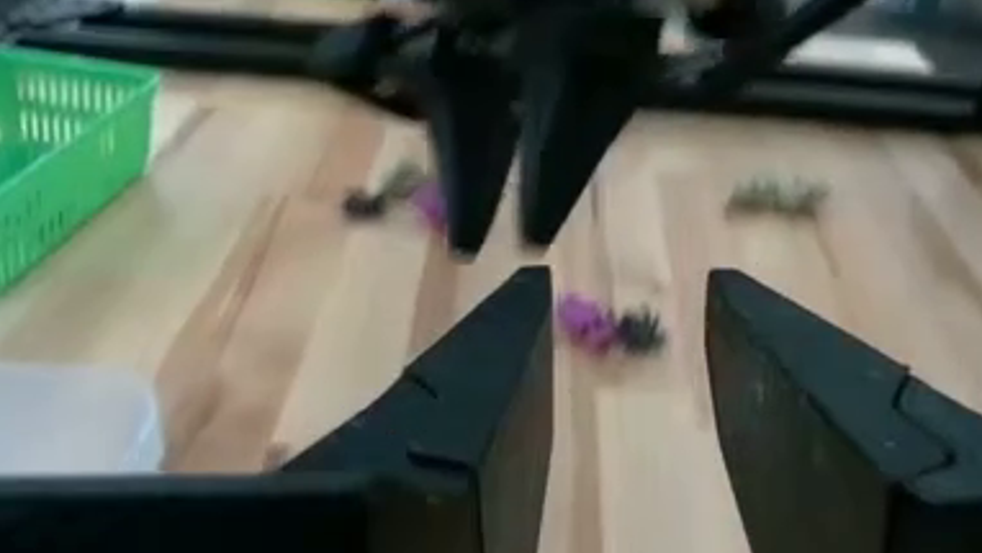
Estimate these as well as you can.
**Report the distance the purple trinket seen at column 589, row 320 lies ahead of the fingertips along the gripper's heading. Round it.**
The remaining forward travel before the fingers are even with the purple trinket seen at column 589, row 320 is 0.25 m.

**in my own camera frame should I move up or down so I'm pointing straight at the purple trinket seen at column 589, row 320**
For the fingers to point right at the purple trinket seen at column 589, row 320, the wrist-cam view says move down.

